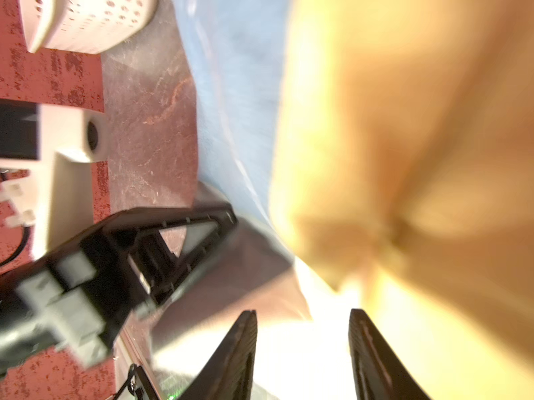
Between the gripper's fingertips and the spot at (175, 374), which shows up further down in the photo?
the spot at (175, 374)
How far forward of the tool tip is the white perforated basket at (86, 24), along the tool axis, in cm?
23.1
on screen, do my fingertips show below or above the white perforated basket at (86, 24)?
below
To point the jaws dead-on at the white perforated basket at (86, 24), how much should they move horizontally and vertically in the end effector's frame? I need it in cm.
23.4 to the left and 13.6 up
